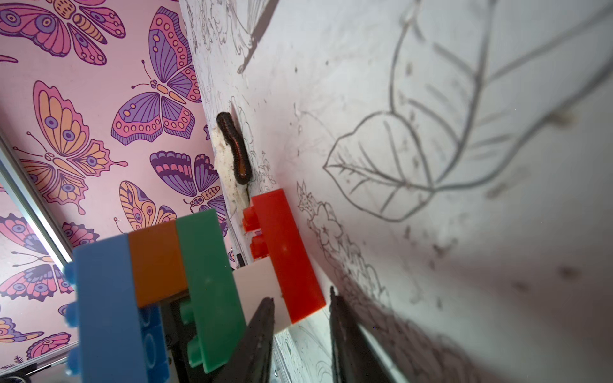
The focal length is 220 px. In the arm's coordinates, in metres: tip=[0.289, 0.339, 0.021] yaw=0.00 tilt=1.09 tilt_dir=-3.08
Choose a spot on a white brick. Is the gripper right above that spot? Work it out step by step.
White brick: at (255, 289)
Going straight down, the gripper lands at: (330, 295)
Error right in the image ≈ -0.018 m
Error up in the image ≈ 0.002 m
Image right, in the arm's axes = (cos(yaw), sin(yaw)) = (cos(0.00), sin(0.00)) = (1.000, 0.000)
Image up, in the arm's axes = (-sin(yaw), cos(yaw)) = (0.000, 1.000)
Move = error right * image right + error up * image up = -0.018 * (1.000, 0.000) + 0.002 * (0.000, 1.000) = (-0.018, 0.002) m
Target = tip + move = (0.289, 0.339) + (-0.018, 0.002) = (0.271, 0.341) m
Distance to move = sqrt((-0.018)^2 + 0.002^2) = 0.018 m
Lined up (within 0.02 m)? 0.018 < 0.02, so yes
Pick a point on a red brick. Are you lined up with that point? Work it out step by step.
Red brick: at (285, 251)
Going straight down, the gripper lands at: (330, 295)
Error right in the image ≈ -0.025 m
Error up in the image ≈ 0.009 m
Image right, in the arm's axes = (cos(yaw), sin(yaw)) = (cos(0.00), sin(0.00)) = (1.000, 0.000)
Image up, in the arm's axes = (-sin(yaw), cos(yaw)) = (0.000, 1.000)
Move = error right * image right + error up * image up = -0.025 * (1.000, 0.000) + 0.009 * (0.000, 1.000) = (-0.025, 0.009) m
Target = tip + move = (0.289, 0.339) + (-0.025, 0.009) = (0.264, 0.348) m
Distance to move = sqrt((-0.025)^2 + 0.009^2) = 0.027 m
Lined up (within 0.02 m)? 0.027 >= 0.02, so no
